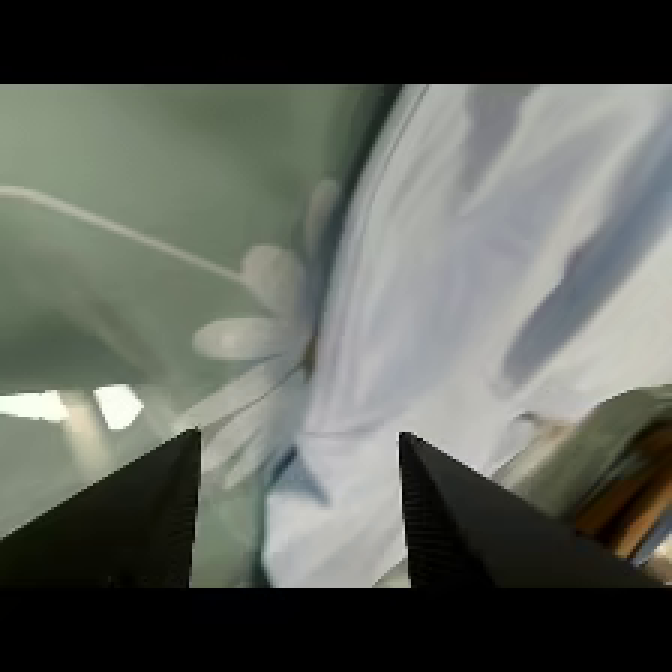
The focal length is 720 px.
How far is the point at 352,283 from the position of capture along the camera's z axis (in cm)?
19.9

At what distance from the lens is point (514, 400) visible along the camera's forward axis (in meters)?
0.37

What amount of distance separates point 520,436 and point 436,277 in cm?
21.4

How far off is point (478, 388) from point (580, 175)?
0.340 ft

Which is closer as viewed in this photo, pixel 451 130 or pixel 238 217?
pixel 238 217

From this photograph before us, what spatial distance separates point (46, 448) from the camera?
15.7 centimetres

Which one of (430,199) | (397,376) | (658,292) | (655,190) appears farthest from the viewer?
(658,292)

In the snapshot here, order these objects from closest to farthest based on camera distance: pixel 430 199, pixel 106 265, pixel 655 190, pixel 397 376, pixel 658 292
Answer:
pixel 106 265 → pixel 430 199 → pixel 397 376 → pixel 655 190 → pixel 658 292

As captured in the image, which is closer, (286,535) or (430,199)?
(430,199)

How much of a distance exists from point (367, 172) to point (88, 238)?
74mm

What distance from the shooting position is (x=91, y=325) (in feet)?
0.47

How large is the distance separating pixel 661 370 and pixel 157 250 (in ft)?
1.73

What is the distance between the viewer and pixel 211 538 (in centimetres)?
23.3

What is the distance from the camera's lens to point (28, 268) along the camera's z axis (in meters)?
0.13

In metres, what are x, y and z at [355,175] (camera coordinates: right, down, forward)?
(0.010, -0.041, 0.173)

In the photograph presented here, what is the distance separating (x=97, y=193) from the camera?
4.99 inches

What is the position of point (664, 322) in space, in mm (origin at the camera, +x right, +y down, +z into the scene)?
(235, -17, 482)

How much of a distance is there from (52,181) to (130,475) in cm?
5.5

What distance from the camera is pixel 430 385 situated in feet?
0.92

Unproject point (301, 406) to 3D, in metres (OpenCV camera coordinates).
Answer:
(-0.004, 0.018, 0.221)

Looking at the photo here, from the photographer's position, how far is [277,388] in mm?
205

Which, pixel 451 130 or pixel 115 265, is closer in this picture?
pixel 115 265

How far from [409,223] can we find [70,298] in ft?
0.33
